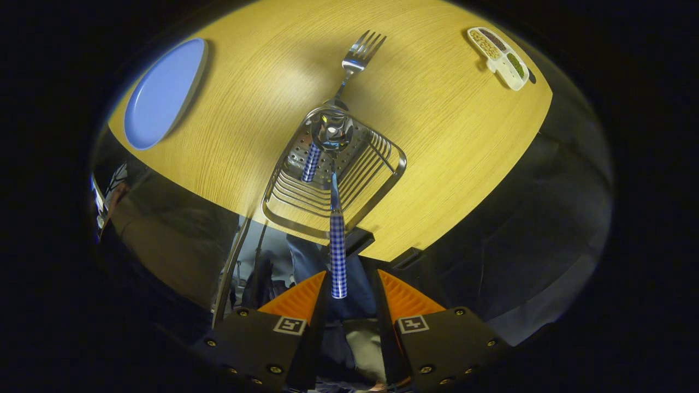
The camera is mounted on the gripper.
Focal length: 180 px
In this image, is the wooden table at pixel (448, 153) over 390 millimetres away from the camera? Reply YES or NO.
NO

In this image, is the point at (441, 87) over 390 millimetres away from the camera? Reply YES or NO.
NO

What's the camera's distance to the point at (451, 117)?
~183 millimetres

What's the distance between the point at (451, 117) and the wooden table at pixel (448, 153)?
~60 millimetres

